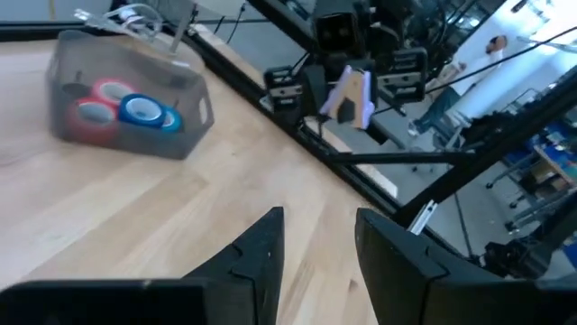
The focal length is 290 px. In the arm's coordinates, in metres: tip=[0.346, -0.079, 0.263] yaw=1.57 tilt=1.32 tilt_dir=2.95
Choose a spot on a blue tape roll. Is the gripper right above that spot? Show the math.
Blue tape roll: at (141, 111)
Where the gripper would land: below the image
Offset right in the image ≈ -0.115 m
Offset up in the image ≈ 0.287 m
Image right, in the arm's axes = (cos(yaw), sin(yaw)) = (cos(1.57), sin(1.57)) = (0.001, 1.000)
Image up, in the arm's axes = (-sin(yaw), cos(yaw)) = (-1.000, 0.001)
Move = offset right × image right + offset up × image up = -0.115 × (0.001, 1.000) + 0.287 × (-1.000, 0.001) = (-0.287, -0.115) m
Goal = tip + move = (0.346, -0.079) + (-0.287, -0.115) = (0.059, -0.194) m
Length of the move = √((-0.287)² + (-0.115)²) = 0.309 m
Lined up (within 0.02 m)? 0.309 ≥ 0.02, so no
